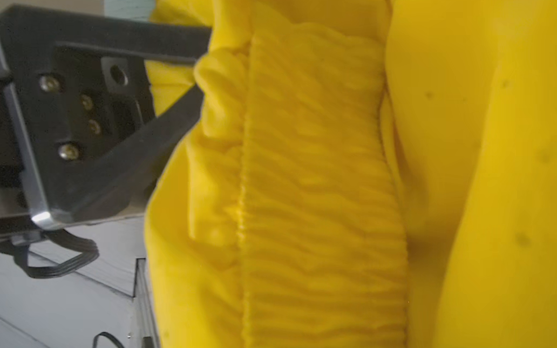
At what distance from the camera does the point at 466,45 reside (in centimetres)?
7.2

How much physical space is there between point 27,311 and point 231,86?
2.486 ft

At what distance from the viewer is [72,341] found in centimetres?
70.4

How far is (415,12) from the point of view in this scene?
0.080m

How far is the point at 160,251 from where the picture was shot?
80 millimetres

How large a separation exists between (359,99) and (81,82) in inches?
3.84

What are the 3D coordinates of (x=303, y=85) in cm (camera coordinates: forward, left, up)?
(8.2, -0.6, 1.8)

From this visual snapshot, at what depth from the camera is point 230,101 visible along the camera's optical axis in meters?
0.077

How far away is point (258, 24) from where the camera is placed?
8.5 centimetres

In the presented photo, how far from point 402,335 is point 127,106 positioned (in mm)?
121

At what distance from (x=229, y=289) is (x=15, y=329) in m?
0.771

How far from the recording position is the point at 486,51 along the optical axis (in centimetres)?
6.8

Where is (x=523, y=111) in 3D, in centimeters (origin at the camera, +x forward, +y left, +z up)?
(5.8, -4.2, 1.0)

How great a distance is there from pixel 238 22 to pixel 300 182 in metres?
0.034

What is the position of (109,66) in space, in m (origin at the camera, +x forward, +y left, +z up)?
(0.145, 0.058, 0.034)

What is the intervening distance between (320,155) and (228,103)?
21 mm

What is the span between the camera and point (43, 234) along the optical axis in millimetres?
153

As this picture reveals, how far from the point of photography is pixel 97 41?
0.132m

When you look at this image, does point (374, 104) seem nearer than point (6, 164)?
Yes

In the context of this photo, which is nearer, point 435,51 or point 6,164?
point 435,51
